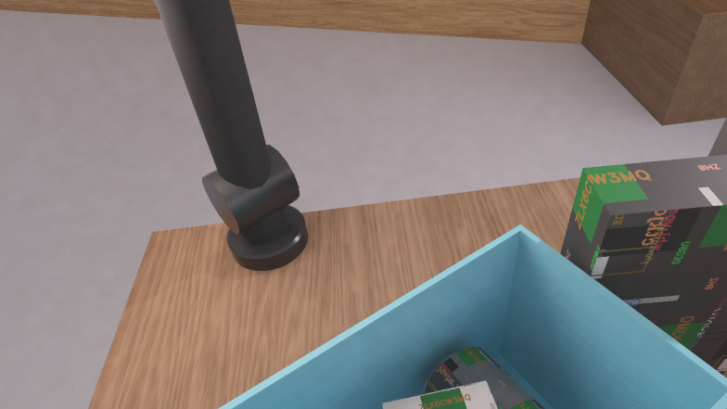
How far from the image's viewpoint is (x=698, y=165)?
374 mm

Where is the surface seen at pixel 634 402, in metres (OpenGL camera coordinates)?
(0.233, -0.170, -0.395)

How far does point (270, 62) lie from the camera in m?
2.74

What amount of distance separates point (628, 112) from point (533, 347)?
1.88 m

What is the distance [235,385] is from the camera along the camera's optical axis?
590 mm

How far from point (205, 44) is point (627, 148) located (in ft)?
5.92

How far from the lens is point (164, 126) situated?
2.33 metres

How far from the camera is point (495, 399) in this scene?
0.41 m

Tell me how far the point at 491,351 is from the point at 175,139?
201.5cm

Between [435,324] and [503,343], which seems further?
[503,343]

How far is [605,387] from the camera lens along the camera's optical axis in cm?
42.1

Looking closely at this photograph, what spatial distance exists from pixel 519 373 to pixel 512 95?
187.8 cm

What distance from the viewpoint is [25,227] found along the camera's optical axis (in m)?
1.87

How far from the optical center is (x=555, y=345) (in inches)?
18.15

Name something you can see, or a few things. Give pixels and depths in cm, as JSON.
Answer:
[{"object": "box", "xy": [694, 243], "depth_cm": 36.6}]

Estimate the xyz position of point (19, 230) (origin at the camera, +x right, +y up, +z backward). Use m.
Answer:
(-1.306, -0.100, -1.861)

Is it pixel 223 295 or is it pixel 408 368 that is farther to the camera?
pixel 223 295
